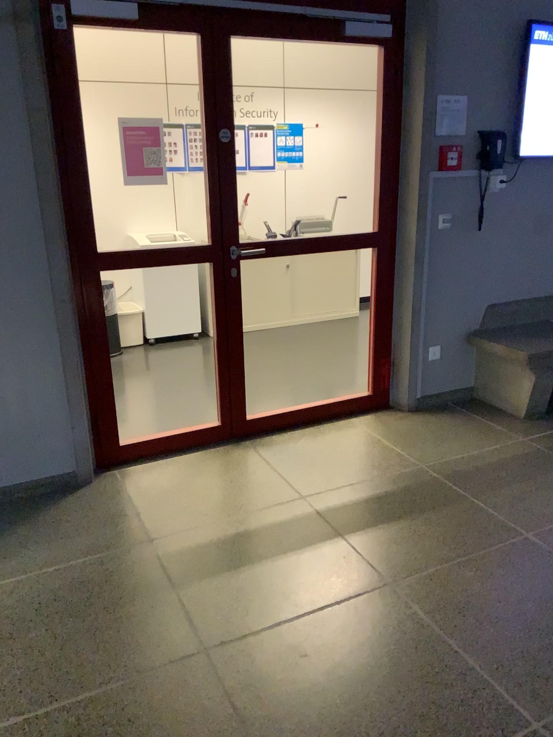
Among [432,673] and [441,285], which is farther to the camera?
[441,285]

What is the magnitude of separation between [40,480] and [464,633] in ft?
6.59

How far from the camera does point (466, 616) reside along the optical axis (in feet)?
6.79

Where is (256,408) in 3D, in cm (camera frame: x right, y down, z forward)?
(-12, 30, 379)

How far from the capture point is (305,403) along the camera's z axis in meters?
3.65

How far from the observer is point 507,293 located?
395 centimetres

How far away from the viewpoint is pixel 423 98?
3246 mm

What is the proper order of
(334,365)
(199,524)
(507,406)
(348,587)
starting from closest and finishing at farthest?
(348,587), (199,524), (507,406), (334,365)

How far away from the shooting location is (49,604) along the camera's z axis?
2156 mm

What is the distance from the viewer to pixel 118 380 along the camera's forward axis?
3.75 meters

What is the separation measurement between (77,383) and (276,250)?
4.07 ft

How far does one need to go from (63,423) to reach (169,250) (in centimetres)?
98

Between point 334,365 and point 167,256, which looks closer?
point 167,256

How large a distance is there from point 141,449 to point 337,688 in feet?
5.76

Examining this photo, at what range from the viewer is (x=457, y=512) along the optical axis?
8.82 feet

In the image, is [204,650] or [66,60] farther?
[66,60]

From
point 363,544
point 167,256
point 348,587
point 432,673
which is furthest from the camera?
point 167,256

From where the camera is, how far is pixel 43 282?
270cm

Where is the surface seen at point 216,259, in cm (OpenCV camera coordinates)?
(-30, -52, 314)

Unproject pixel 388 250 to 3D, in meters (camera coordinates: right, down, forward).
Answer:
(0.66, -0.64, 3.56)

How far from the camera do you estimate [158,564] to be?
93.3 inches

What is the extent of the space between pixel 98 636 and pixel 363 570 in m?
0.98

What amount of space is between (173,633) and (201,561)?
1.28ft
